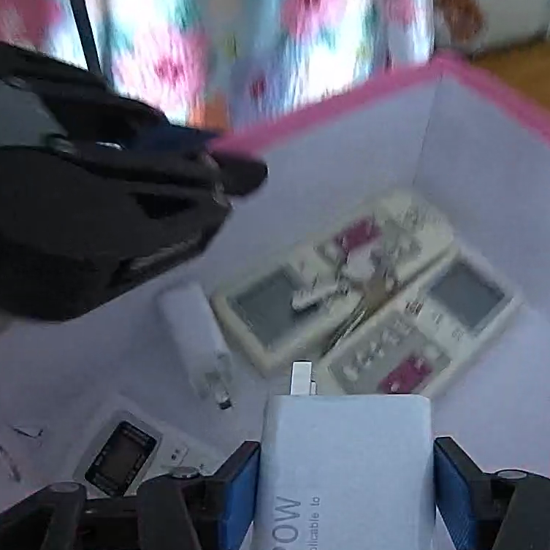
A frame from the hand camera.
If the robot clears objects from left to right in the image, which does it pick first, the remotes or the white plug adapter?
the white plug adapter

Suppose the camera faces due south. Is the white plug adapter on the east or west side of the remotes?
east

